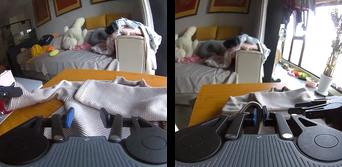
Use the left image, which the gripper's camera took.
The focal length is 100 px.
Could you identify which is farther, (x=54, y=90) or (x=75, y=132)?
(x=54, y=90)

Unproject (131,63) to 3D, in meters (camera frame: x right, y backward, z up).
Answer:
(0.387, -0.688, 0.167)

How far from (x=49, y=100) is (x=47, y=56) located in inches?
54.05

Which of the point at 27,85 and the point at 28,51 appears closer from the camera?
the point at 27,85

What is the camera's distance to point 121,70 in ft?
2.51

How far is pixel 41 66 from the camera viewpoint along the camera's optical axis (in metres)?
1.43

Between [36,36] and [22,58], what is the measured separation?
973mm

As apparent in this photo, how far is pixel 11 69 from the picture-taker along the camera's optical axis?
83.60 inches

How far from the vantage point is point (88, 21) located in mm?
1372

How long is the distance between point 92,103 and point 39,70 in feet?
5.02

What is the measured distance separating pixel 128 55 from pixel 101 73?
0.40 meters

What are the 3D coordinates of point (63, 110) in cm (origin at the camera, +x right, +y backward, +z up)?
(-5.4, -25.3, -7.4)

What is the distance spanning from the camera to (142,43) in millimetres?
561

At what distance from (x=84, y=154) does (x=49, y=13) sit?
2.63 m

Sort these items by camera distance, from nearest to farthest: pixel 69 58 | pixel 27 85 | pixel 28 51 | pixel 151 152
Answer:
pixel 151 152
pixel 27 85
pixel 69 58
pixel 28 51

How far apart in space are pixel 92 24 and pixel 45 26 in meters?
1.45

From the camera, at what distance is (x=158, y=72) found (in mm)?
982

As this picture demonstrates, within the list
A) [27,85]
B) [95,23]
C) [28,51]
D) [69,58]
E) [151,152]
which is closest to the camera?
[151,152]

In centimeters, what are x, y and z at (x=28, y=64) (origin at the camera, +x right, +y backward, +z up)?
(-109.2, -166.8, 39.0)

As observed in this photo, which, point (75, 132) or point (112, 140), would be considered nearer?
point (112, 140)

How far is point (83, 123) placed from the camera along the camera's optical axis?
0.591ft

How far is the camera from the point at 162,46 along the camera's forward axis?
0.80 meters

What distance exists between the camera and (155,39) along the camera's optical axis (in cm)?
66.5
